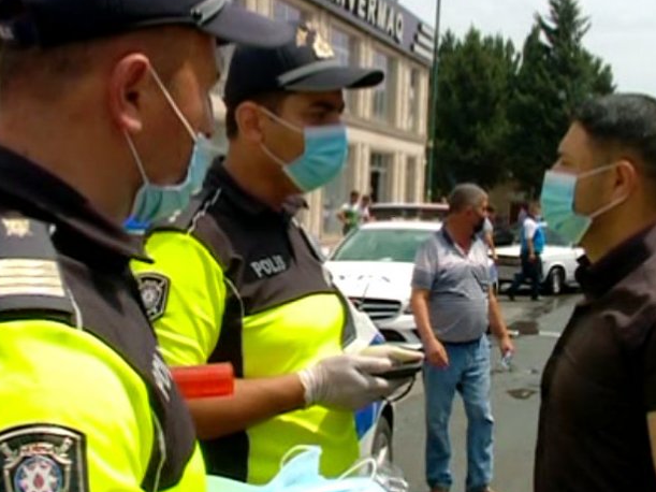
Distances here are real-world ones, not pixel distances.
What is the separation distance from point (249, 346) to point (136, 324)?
1251mm

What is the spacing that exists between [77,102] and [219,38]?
0.23 metres

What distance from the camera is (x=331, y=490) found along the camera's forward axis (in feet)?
5.54

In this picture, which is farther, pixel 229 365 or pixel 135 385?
pixel 229 365

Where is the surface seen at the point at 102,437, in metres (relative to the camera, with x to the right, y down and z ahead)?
(-0.23, 0.19, 1.01)

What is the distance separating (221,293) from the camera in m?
2.40

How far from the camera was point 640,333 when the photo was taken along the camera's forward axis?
209cm

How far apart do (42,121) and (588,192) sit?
154 centimetres

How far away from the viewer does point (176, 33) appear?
1.32 m

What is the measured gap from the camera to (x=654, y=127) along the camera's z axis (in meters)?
2.37

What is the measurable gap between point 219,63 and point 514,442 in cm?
664

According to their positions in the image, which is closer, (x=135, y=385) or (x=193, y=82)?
(x=135, y=385)

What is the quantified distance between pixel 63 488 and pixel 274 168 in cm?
183

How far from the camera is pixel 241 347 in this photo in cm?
246

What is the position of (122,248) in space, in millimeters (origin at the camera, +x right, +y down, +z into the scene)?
(-259, 3, 1279)

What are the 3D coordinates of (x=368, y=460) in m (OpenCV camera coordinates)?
(0.10, 0.52, 2.46)

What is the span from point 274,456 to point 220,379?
0.60 meters

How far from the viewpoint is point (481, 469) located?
6.12m

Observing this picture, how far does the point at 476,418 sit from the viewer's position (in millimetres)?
6190

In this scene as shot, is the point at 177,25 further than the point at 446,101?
No

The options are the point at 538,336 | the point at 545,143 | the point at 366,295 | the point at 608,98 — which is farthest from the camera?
the point at 545,143

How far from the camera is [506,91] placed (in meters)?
56.3

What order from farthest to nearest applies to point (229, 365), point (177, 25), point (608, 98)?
point (608, 98) > point (229, 365) > point (177, 25)
